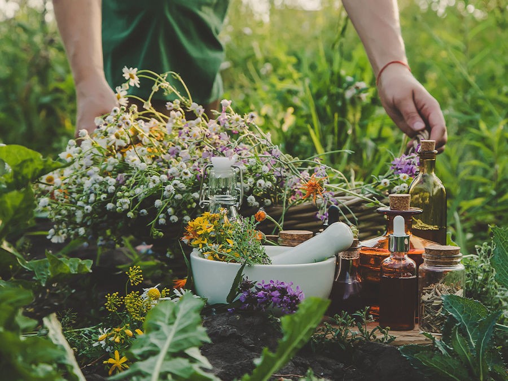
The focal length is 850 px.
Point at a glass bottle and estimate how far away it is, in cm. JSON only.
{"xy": [382, 250], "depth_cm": 84.2}
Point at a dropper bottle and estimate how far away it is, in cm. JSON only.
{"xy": [398, 282], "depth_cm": 80.5}
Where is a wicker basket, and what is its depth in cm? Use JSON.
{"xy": [314, 223], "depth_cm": 93.3}
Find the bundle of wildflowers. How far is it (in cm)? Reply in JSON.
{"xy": [165, 168], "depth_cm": 94.7}
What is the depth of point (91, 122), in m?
1.021
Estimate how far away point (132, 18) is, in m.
1.214
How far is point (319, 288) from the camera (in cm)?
80.7
